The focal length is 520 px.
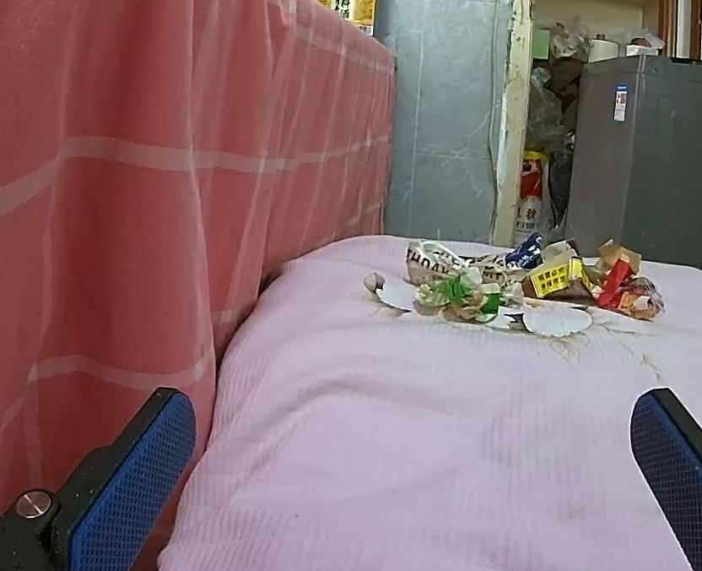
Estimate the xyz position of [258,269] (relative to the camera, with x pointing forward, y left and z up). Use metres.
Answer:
(0.397, 0.072, 0.012)

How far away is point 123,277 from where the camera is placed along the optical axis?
216 mm

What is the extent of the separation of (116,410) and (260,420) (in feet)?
0.247

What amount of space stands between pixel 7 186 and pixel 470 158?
0.873 m

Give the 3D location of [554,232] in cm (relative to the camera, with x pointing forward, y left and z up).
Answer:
(179.4, -74.7, 18.9)

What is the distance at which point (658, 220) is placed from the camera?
121.2 centimetres

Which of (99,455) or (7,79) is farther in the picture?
(7,79)

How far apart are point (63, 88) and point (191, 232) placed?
0.096 m

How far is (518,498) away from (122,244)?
20.4 centimetres

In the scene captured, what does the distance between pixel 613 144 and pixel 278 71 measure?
127.4 centimetres

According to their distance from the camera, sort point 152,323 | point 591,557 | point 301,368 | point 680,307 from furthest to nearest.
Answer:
point 680,307, point 301,368, point 152,323, point 591,557

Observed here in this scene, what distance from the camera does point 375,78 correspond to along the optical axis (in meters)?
0.663

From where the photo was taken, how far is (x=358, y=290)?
40.0 cm

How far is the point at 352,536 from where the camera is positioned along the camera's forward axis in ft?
0.622

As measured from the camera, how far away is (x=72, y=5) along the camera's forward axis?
14.0 cm

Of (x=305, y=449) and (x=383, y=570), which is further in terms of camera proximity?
(x=305, y=449)

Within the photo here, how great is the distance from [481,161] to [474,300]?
0.631 m

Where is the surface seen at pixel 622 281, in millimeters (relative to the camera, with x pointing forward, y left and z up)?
(379, -219, 0)

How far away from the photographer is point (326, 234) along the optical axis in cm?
60.2

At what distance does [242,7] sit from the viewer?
0.824 feet

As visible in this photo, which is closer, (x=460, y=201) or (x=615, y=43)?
(x=460, y=201)

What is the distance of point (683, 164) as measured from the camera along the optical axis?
1151 mm

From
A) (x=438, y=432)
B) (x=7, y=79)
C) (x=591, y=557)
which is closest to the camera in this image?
(x=7, y=79)
